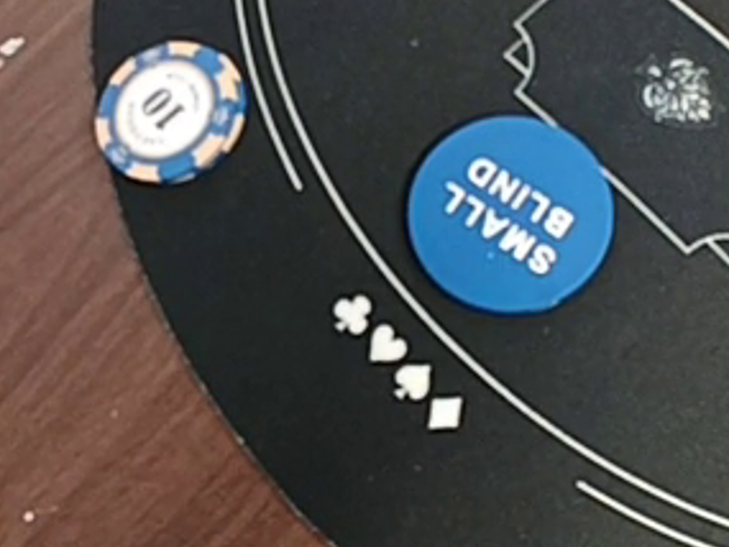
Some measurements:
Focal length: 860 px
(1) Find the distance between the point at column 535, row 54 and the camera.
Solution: 213mm
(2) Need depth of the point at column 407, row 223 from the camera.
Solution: 206mm
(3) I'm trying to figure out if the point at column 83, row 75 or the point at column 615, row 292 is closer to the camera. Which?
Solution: the point at column 615, row 292
